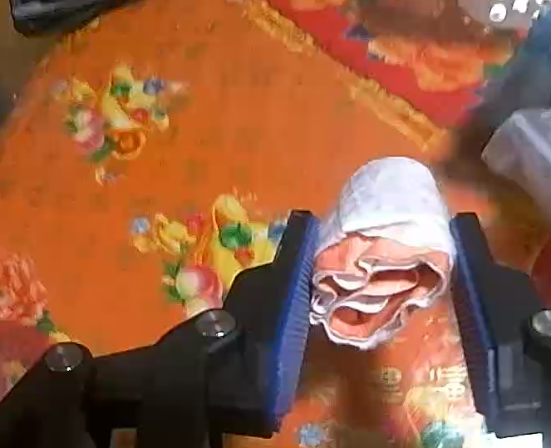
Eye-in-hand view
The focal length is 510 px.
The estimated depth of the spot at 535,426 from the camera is 6.7 cm.
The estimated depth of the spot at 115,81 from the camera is 27.5 cm.
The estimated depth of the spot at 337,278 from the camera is 11.2 cm.
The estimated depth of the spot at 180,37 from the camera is 29.0 cm.
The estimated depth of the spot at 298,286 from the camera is 9.8 cm.
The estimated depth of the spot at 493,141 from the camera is 14.3 cm.
